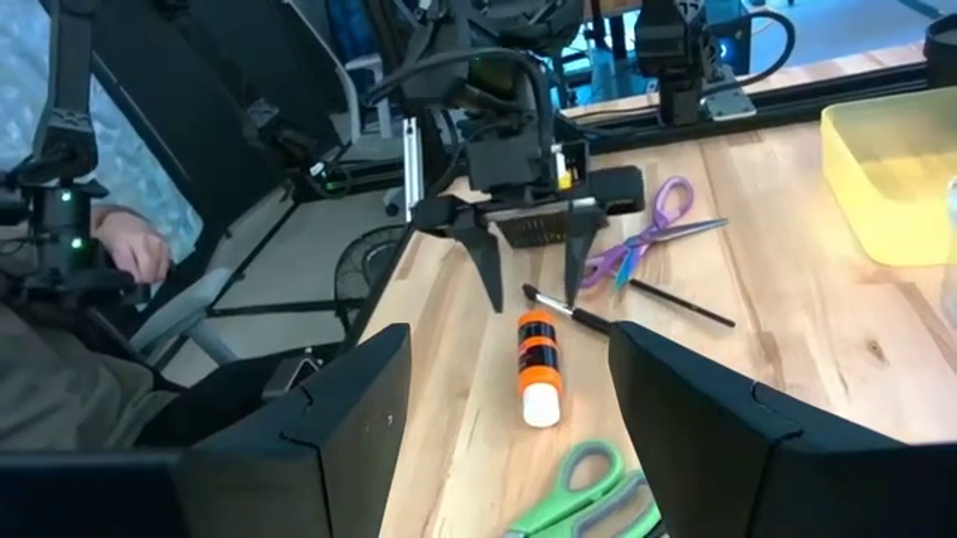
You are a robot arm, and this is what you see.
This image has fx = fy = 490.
Alignment check: must the white cap at column 540, row 395 move left or right in the picture to be in line with the fixed gripper?
Left
Image-space vertical direction needed to move the purple scissors onto the white cap at column 540, row 395: up or down?
Down
Assess: does a 20 centimeters forward motion of the gripper leave the fingertips short of the purple scissors? Answer yes or no.
Yes
Is advancing the gripper 38 centimeters enough to take its fingertips past the white cap at column 540, row 395? Answer yes or no.
Yes
